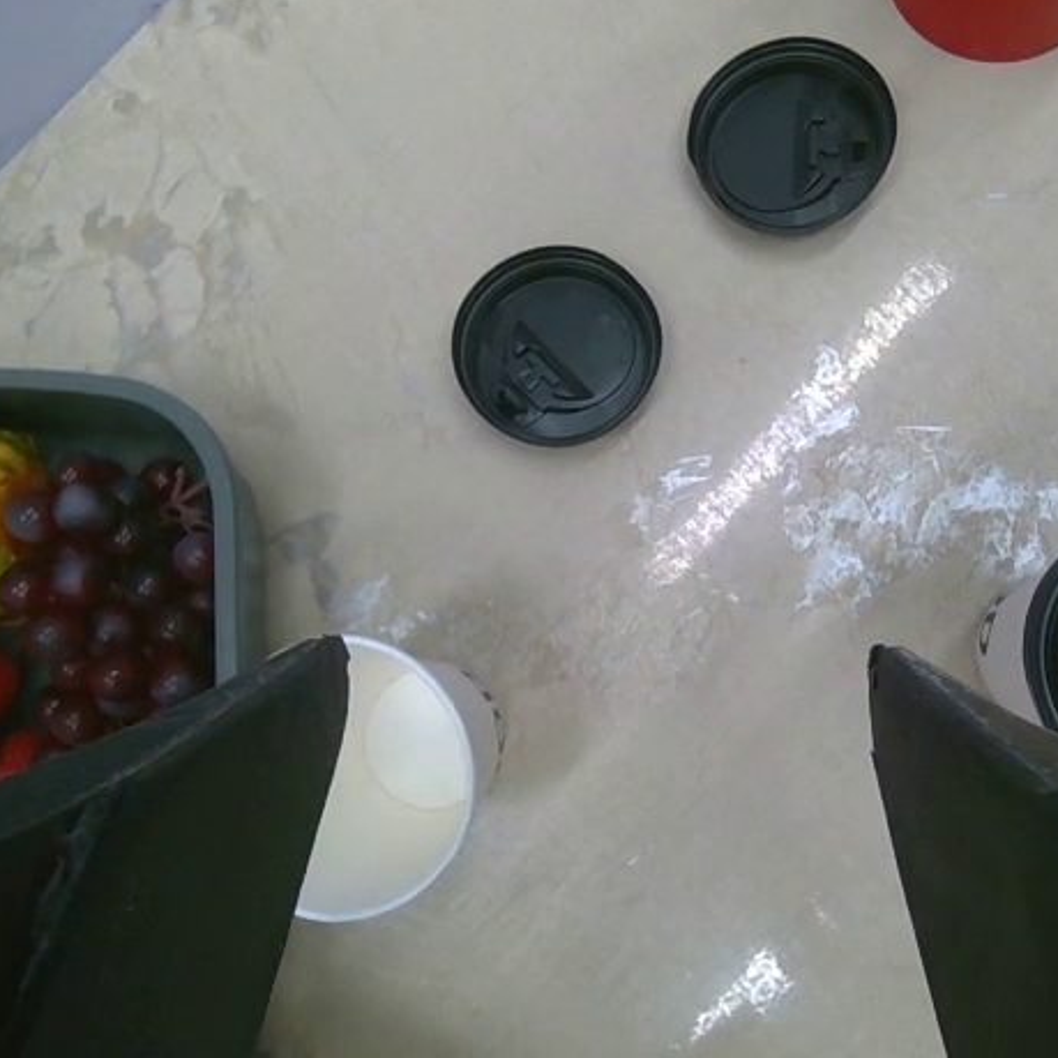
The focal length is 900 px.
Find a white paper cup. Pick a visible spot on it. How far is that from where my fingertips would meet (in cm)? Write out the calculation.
Where the fingertips would meet: at (603, 660), depth ≈ 14.8 cm
White paper cup: at (420, 745), depth ≈ 39.3 cm
Ahead = object depth − fingertip depth = 39.3 − 14.8 = 24.5 cm
Right of the fingertips ≈ -9.4 cm
Down from the fingertips ≈ 7.8 cm
Straight-line distance = √(ahead² + right² + down²) = √(24.5² + (-9.4)² + 7.8²) = 27.4 cm
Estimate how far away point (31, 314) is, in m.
0.430
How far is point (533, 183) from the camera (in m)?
0.424
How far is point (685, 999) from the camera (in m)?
0.374
